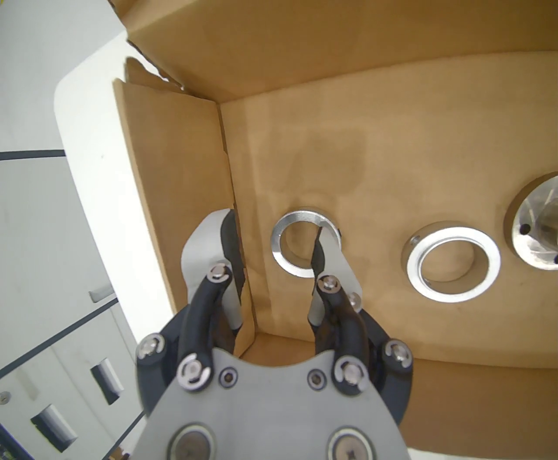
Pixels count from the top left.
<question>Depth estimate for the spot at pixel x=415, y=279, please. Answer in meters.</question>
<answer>About 0.124 meters</answer>
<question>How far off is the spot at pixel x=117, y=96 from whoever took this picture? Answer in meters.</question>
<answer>About 0.098 meters</answer>
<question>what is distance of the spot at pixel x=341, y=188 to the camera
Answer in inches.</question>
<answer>About 5.4 inches</answer>
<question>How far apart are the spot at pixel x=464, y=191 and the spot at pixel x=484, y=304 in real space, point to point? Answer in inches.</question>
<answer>About 3.0 inches</answer>
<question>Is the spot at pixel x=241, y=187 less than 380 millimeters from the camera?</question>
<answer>Yes</answer>
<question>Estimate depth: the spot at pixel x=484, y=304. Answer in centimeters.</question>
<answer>About 12.6 centimeters</answer>
